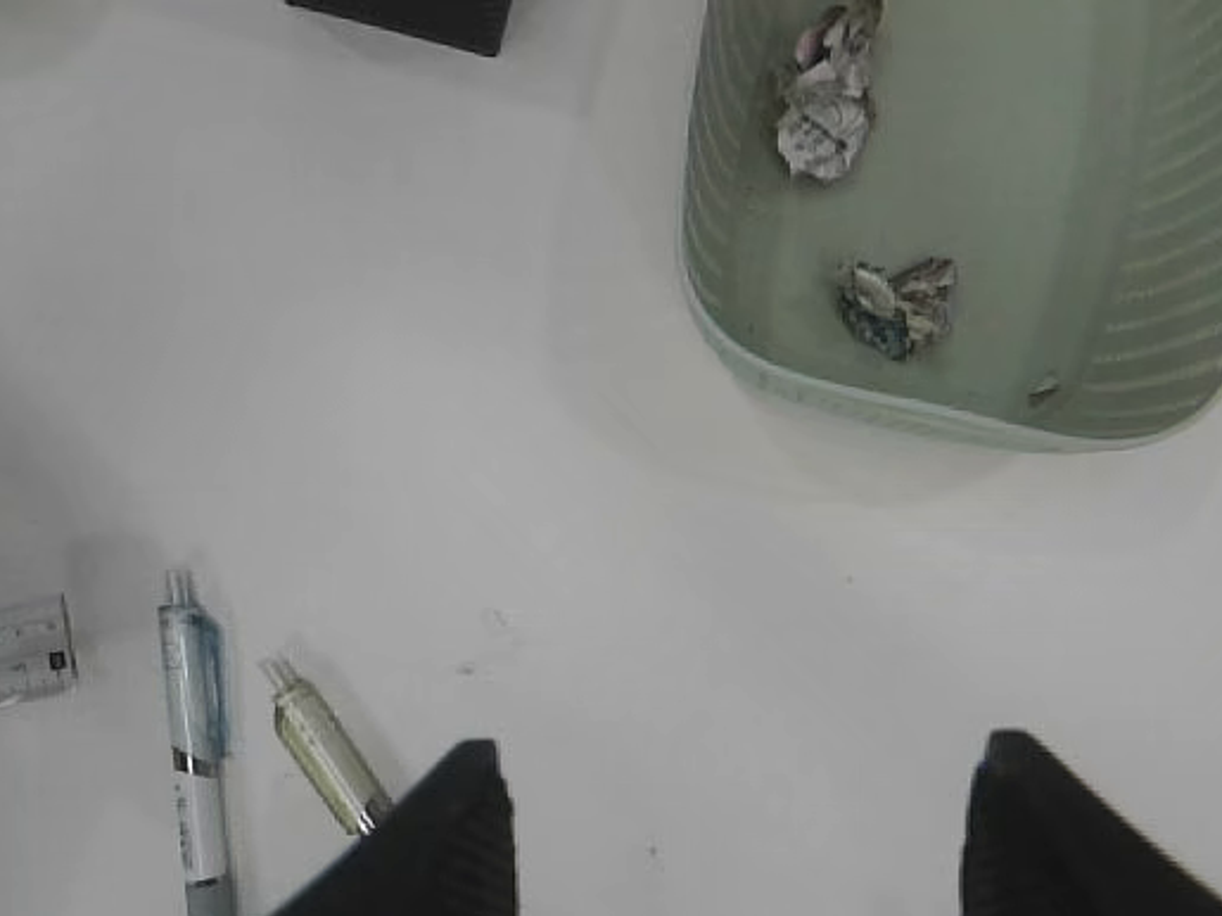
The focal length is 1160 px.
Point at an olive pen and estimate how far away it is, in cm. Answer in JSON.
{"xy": [340, 760], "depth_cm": 35.9}
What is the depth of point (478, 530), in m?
0.373
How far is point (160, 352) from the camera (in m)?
0.373
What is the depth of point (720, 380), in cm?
38.1
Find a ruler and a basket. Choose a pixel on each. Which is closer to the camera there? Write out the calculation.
Ruler: at (24, 653), depth ≈ 36.2 cm
Basket: at (1216, 264), depth ≈ 32.6 cm
Depths: 32.6 < 36.2
Closer: basket
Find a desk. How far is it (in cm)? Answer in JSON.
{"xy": [765, 618], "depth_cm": 37.6}
